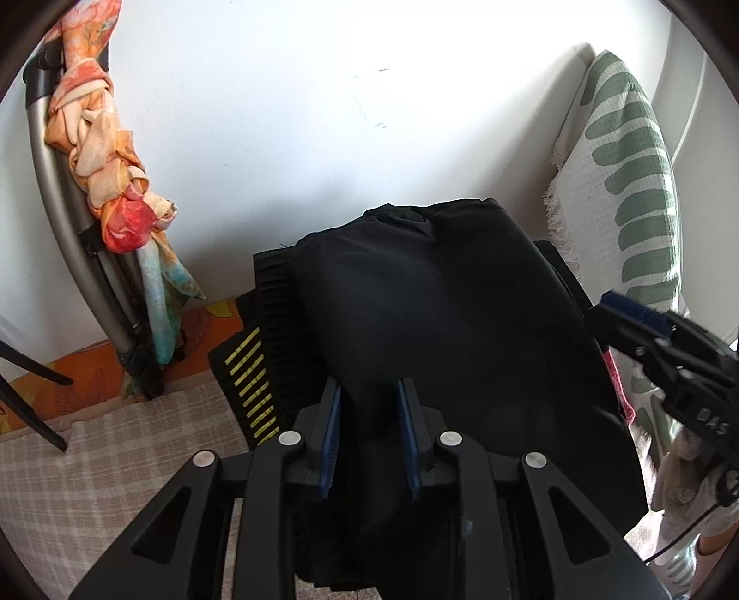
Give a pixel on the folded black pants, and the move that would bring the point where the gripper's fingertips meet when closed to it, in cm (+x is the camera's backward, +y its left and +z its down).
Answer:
(438, 323), offset (-1.3, -3.7, -2.7)

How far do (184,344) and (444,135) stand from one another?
0.340 metres

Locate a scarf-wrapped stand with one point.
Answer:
(106, 184)

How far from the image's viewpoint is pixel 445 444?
0.071 meters

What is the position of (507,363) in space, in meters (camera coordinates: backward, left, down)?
(-0.134, -0.074, 0.029)

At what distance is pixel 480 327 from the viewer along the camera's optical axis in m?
0.147

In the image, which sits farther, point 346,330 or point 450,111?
point 450,111

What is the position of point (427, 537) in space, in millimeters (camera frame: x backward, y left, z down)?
(-80, -24, 88)

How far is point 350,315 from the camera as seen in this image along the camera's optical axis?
0.425ft

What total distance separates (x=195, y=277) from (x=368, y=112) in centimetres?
22.7

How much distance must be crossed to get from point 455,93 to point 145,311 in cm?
34.2

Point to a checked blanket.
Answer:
[115,461]

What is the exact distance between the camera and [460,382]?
0.414 feet

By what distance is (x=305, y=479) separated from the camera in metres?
0.063

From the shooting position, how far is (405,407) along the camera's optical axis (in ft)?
0.307

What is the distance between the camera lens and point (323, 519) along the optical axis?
9.3 centimetres

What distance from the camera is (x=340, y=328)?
0.124m

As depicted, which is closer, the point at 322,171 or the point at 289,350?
the point at 289,350

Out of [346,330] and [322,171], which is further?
[322,171]

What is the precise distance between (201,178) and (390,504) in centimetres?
24.5
